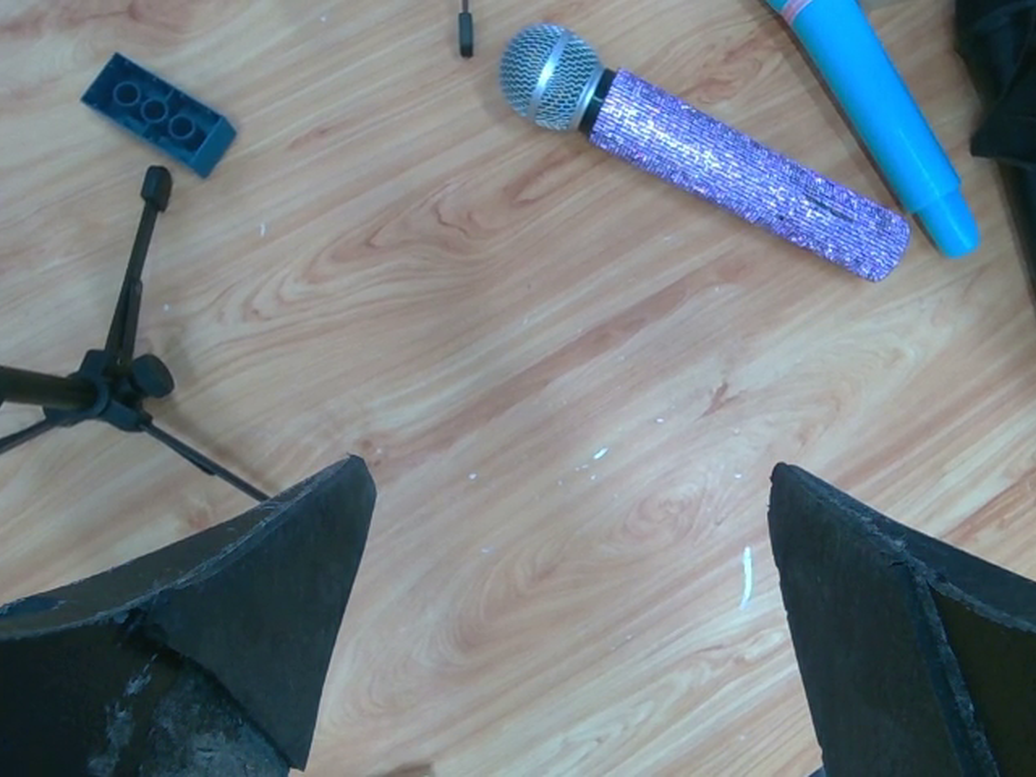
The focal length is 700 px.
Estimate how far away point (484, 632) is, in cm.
37.1
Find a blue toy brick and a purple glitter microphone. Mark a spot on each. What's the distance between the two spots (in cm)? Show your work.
Blue toy brick: pixel (128, 96), depth ≈ 36.1 cm
Purple glitter microphone: pixel (572, 96), depth ≈ 36.0 cm
Gap across the image ≈ 23.2 cm
Depth gap = 36.1 - 36.0 = 0.1 cm
Straight-line distance = √(gap across the image² + depth gap²) = √(23.2² + 0.1²) = 23.2 cm
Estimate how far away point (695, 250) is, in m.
0.402
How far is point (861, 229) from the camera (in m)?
0.376
